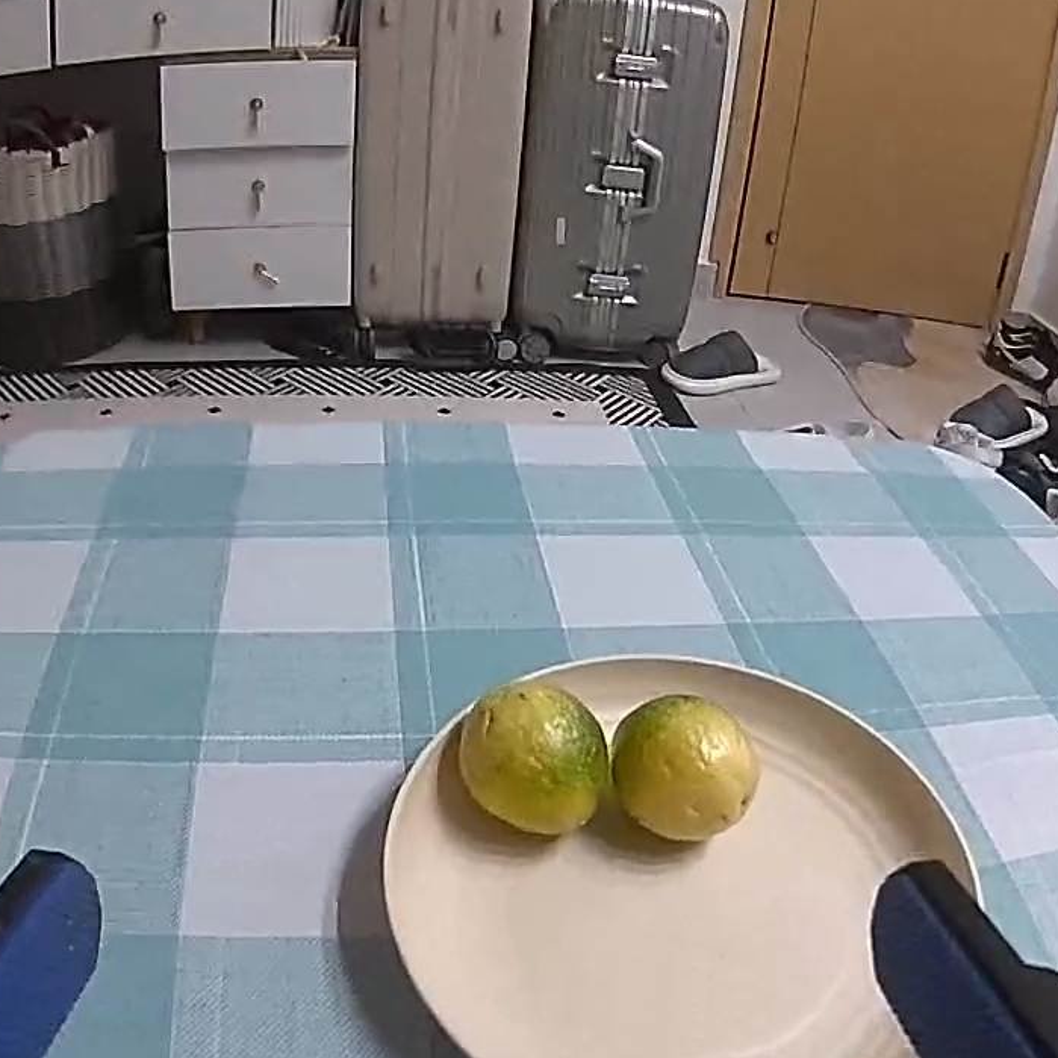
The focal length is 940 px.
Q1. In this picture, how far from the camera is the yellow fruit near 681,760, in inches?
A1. I'd say 12.8 in.

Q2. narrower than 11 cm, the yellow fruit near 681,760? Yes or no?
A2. yes

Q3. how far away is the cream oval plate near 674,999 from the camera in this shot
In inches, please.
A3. It's 11.6 in away.

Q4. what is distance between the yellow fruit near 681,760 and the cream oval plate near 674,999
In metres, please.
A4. Straight line: 0.086 m.

